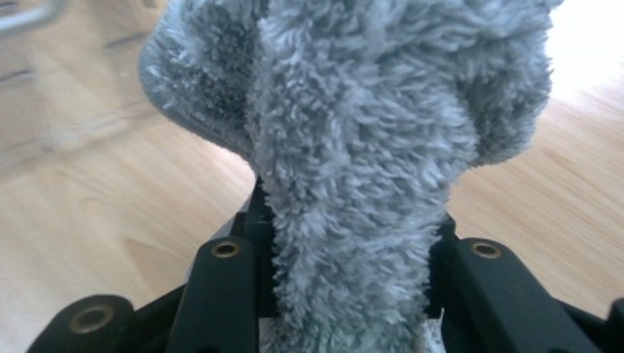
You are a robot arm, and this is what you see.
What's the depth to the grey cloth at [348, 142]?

I'd estimate 65 mm.

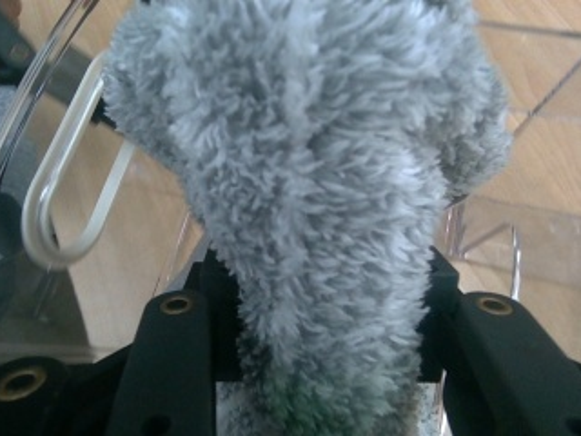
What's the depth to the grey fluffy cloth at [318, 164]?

I'd estimate 62 mm.

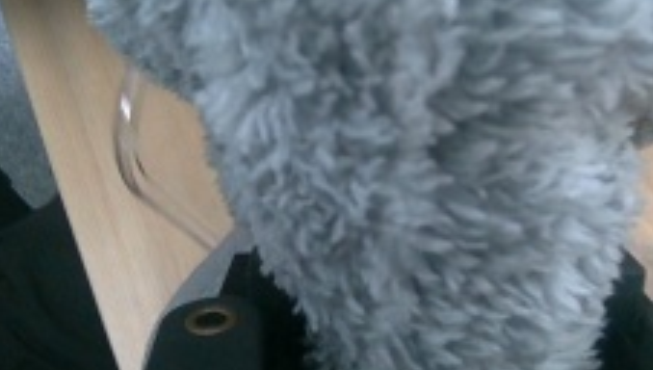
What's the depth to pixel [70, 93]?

I'd estimate 323 mm.

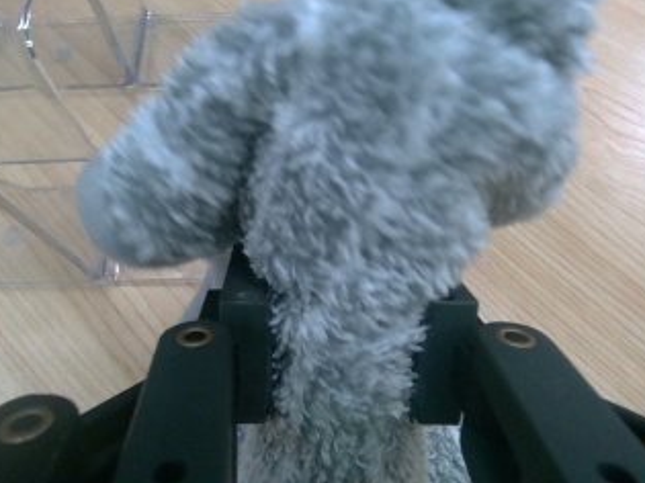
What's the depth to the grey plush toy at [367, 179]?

I'd estimate 68 mm.

